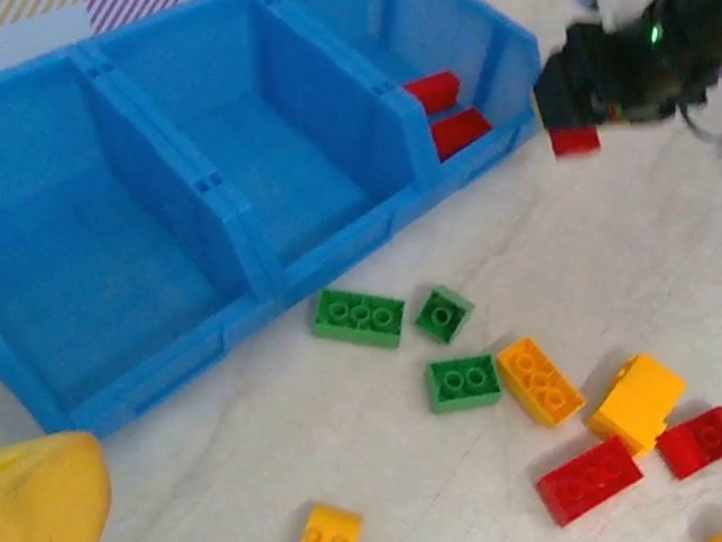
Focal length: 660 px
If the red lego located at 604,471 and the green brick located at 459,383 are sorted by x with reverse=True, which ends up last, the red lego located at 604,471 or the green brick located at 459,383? The green brick
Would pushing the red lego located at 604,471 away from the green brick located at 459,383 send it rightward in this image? Yes
